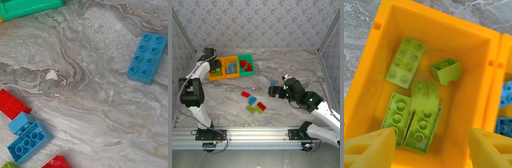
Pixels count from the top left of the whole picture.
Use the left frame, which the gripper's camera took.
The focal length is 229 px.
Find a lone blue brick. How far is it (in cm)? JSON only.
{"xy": [147, 58], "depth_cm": 29.6}
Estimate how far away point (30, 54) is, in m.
0.41
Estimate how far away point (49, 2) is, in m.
0.38
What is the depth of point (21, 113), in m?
0.34
